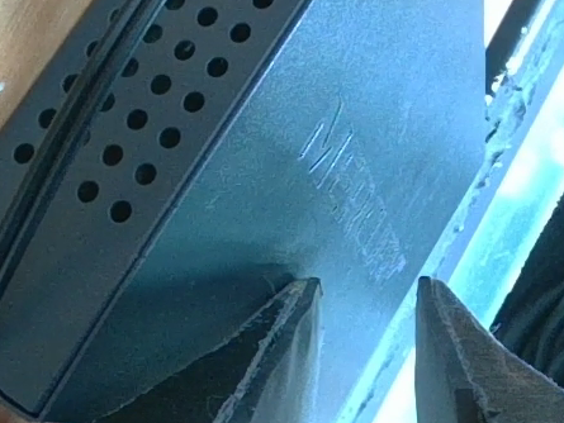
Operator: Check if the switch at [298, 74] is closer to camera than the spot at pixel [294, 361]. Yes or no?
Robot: yes
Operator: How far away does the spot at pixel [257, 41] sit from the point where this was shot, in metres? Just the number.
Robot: 0.100
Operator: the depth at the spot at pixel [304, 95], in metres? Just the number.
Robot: 0.111
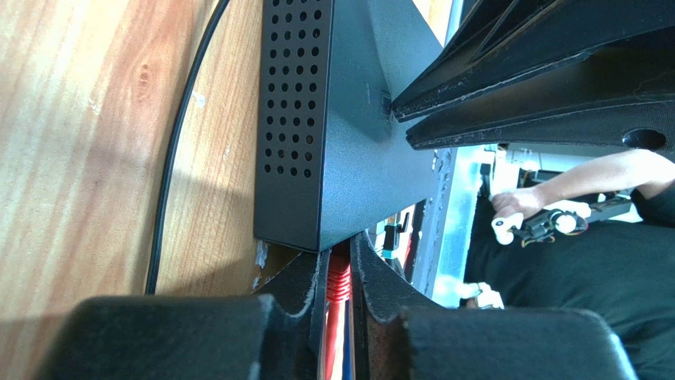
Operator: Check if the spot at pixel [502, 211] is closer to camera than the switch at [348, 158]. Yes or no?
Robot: no
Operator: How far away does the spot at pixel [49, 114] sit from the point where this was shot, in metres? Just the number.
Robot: 0.060
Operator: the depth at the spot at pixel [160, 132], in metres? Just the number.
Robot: 0.080
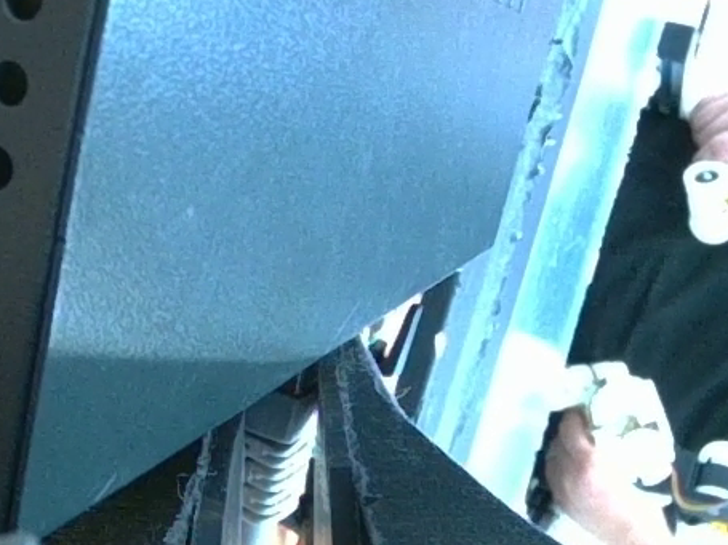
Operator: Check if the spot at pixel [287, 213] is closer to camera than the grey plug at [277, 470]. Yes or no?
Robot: yes
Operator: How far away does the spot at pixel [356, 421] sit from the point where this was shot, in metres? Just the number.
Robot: 0.107
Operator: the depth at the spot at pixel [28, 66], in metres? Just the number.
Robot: 0.059
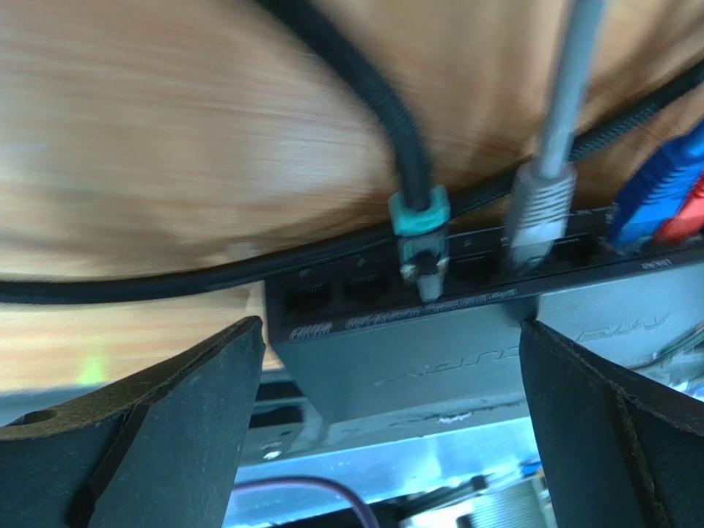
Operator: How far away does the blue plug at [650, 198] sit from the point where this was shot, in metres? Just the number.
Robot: 0.111
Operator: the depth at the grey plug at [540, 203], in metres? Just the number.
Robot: 0.107
